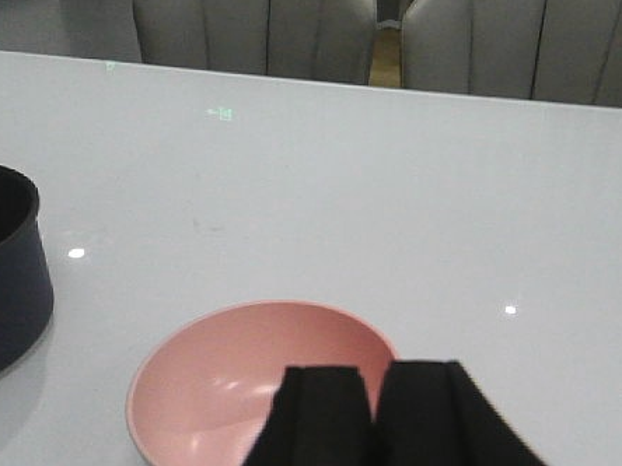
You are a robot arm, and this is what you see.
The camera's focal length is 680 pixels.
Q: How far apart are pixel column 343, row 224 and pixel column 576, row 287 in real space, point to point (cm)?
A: I'd say 19.8 cm.
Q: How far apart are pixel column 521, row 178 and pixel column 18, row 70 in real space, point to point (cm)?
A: I'd say 76.7 cm.
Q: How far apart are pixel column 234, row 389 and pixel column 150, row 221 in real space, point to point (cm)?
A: I'd say 26.2 cm.
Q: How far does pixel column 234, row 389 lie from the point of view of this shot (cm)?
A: Roughly 38.6 cm from the viewpoint.
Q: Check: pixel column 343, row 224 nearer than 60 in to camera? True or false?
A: True.
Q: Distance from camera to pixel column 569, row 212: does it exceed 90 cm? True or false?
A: False.
